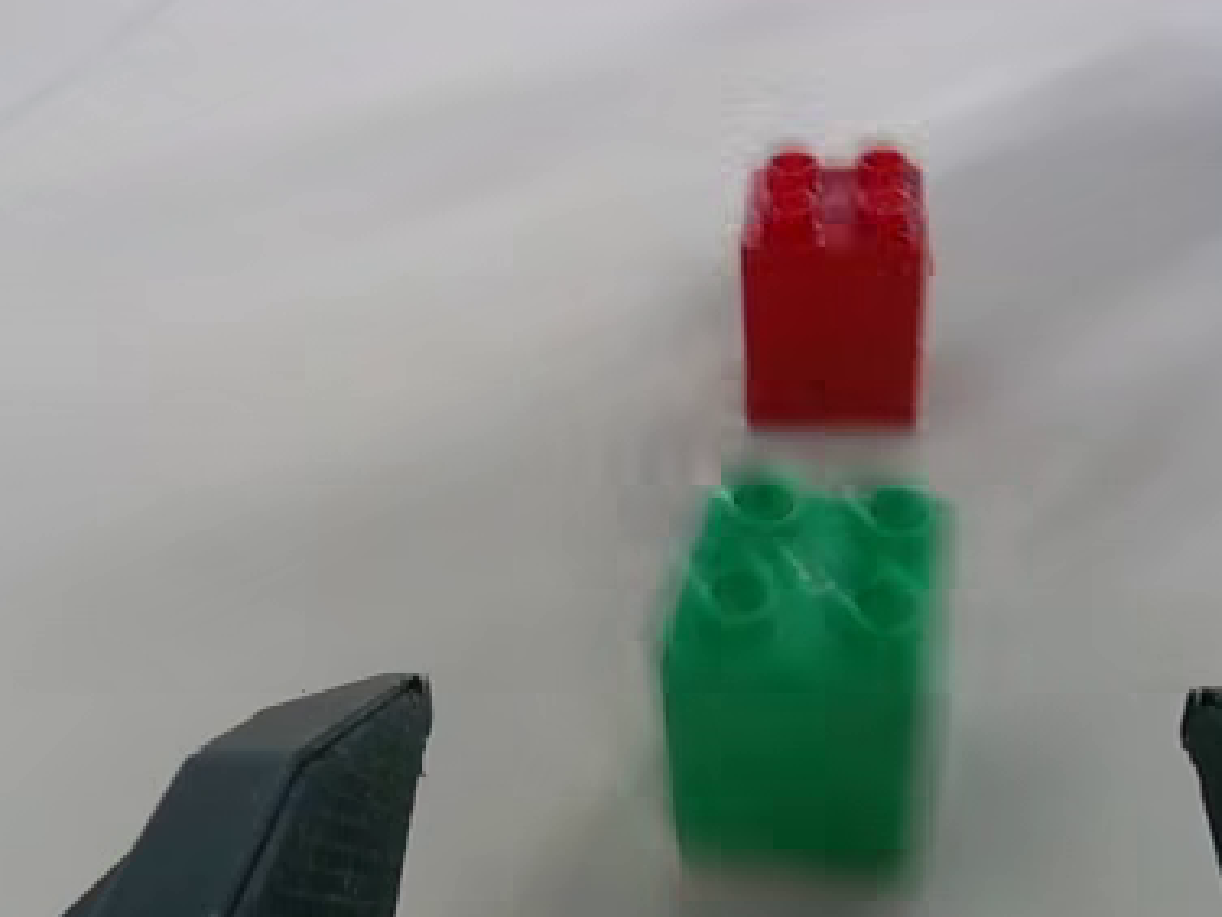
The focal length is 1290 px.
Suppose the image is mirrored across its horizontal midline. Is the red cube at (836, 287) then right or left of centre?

right

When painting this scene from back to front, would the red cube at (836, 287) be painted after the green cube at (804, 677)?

no

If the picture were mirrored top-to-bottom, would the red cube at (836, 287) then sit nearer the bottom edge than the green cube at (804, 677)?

yes

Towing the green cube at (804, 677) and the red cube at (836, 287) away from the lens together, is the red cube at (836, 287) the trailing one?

no

